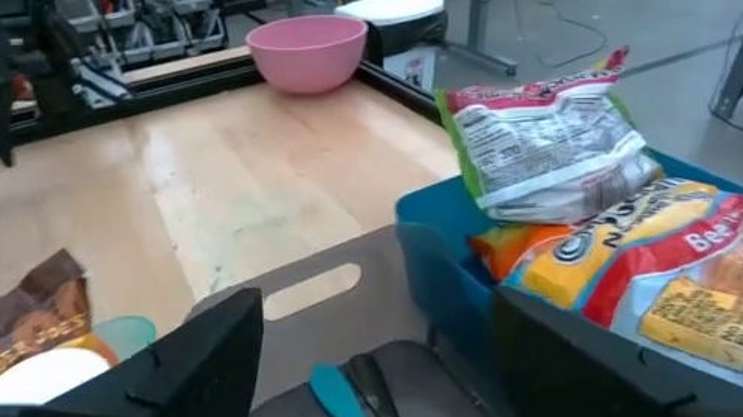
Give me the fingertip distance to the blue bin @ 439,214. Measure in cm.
22.2 cm

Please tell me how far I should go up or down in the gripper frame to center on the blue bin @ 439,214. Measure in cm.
5.2 cm down

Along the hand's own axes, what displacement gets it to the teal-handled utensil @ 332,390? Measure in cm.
0.7 cm to the left, 12.8 cm down, 12.6 cm forward

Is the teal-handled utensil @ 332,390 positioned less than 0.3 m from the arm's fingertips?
yes

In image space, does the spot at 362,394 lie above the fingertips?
no

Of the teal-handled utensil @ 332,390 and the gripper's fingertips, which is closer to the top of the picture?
the gripper's fingertips

